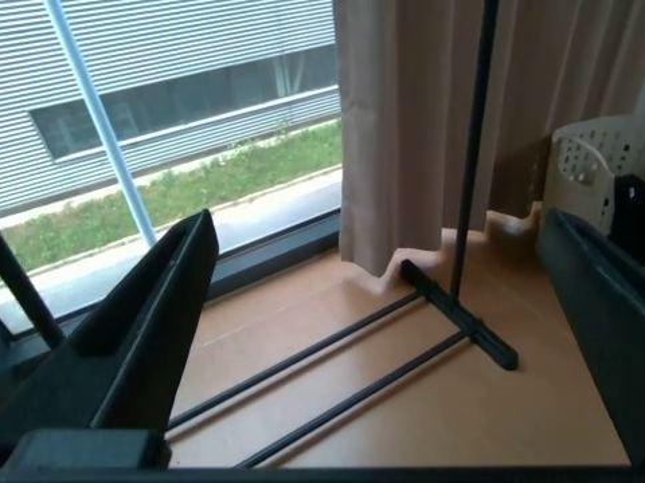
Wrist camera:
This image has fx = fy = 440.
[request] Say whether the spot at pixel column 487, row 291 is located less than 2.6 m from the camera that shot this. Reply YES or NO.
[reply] YES
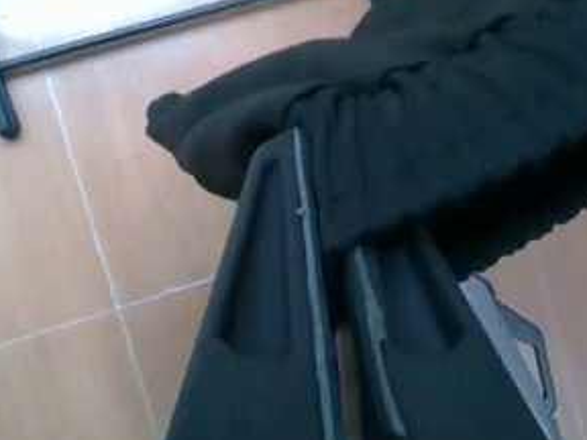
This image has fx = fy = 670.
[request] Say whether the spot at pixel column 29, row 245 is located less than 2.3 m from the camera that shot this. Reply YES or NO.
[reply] YES
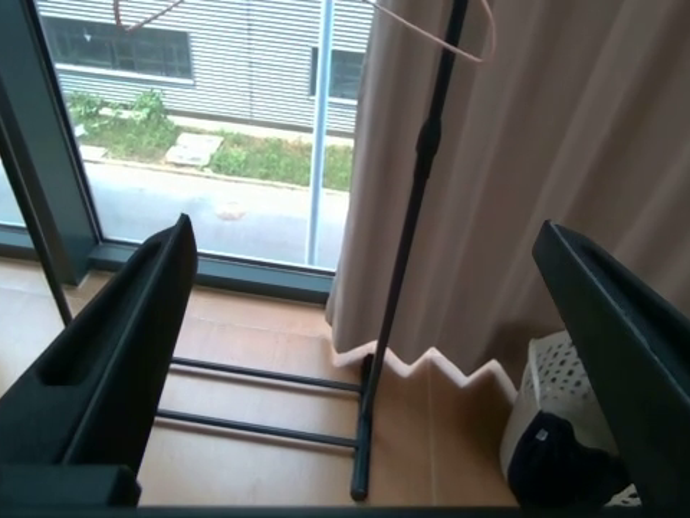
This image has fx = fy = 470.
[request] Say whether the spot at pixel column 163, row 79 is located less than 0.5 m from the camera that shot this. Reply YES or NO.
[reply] NO
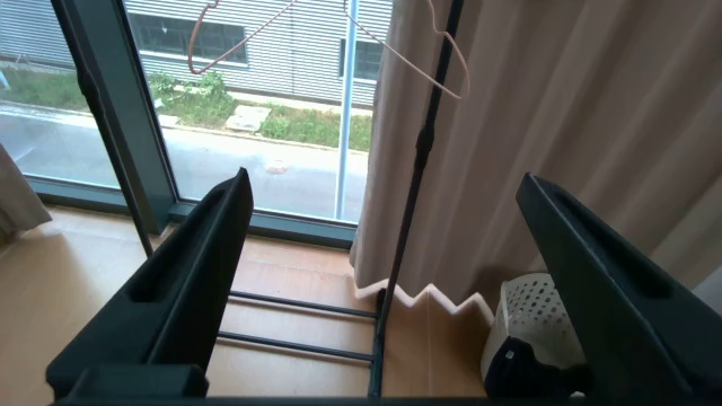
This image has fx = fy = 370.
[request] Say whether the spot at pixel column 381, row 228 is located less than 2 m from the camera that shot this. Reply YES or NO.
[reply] YES
